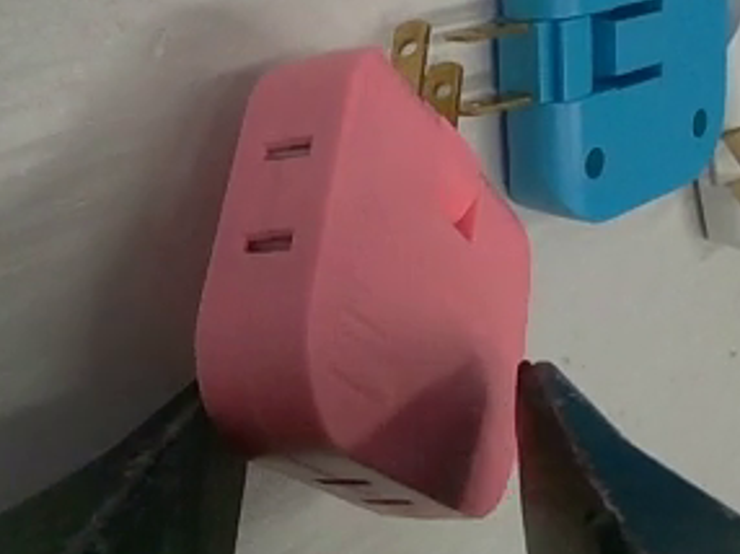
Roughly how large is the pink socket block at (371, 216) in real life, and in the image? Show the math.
Real span: about 5.7 cm
Opposite edges: (345, 497), (386, 62)
Apparent span = sqrt((386 - 345)^2 + (497 - 62)^2) = 437 px
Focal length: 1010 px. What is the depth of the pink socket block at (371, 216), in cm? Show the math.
Distance = focal length * real span / apparent span = 1010 * 5.7 / 437 = 13.2 cm
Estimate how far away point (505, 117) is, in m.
0.186
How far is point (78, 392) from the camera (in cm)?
13.6
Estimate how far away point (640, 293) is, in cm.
23.2
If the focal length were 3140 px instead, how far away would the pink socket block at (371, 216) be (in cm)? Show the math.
Distance = focal length * real span / apparent span = 3140 * 5.7 / 437 = 41.0 cm
